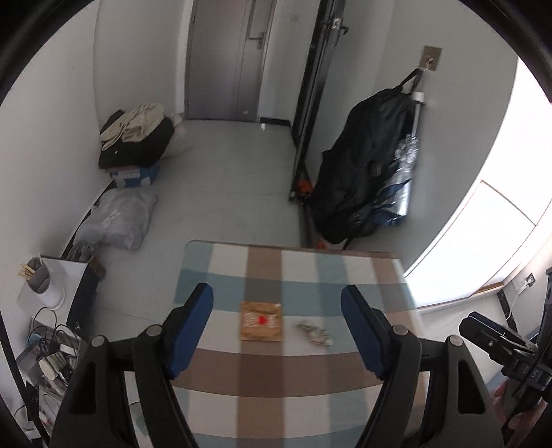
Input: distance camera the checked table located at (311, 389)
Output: about 236 mm
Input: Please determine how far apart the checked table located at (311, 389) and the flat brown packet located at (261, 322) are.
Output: about 126 mm
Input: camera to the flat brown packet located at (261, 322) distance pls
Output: about 295 mm
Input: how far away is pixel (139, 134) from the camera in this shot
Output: about 813 mm
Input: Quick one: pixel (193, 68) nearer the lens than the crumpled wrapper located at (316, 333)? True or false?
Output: false
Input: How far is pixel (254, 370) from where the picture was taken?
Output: about 247 mm
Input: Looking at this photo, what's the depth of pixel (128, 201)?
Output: about 829 mm
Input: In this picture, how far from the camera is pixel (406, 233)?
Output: about 449 mm
